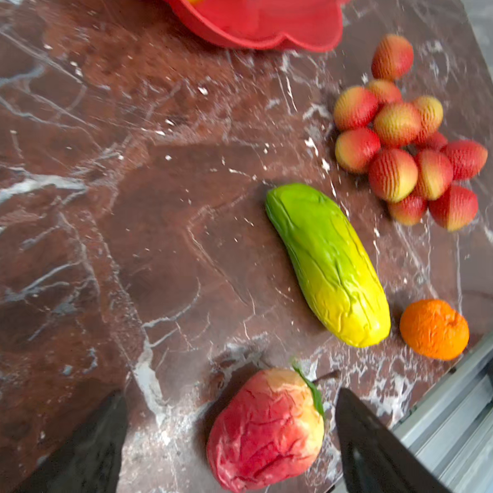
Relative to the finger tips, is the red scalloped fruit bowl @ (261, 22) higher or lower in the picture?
higher
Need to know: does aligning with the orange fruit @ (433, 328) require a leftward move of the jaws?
no
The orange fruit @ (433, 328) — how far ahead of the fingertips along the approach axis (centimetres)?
11.5cm
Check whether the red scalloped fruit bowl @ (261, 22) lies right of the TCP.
yes
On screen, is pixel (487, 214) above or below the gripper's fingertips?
above
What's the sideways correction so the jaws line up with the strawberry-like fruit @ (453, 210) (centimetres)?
19.7cm to the right
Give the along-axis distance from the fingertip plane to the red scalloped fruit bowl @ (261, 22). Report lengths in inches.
10.1in
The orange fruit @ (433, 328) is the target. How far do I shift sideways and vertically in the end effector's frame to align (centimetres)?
17.0cm to the right / 7.4cm down
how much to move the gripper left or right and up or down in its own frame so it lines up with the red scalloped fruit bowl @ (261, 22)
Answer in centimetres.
3.2cm to the right / 14.3cm up
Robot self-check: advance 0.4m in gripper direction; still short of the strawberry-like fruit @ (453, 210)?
no
